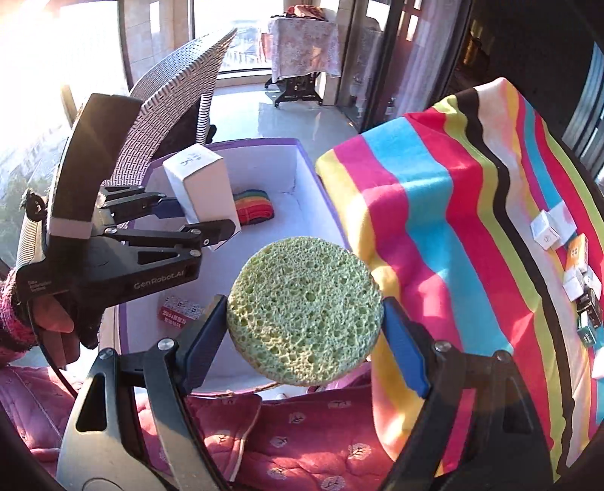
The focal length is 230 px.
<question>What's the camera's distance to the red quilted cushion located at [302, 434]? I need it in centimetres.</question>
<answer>The depth is 14.2 cm.</answer>
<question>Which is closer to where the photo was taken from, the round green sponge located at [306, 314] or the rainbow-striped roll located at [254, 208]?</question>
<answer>It looks like the round green sponge is nearer.</answer>
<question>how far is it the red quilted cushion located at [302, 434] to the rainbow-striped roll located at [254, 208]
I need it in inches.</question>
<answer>Straight line: 12.1 in.</answer>
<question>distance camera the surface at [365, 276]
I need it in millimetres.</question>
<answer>Depth: 114 mm.</answer>
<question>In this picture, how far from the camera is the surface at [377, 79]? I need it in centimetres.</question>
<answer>The depth is 109.0 cm.</answer>
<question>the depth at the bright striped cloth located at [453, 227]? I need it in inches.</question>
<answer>Somewhere near 8.4 in.</answer>
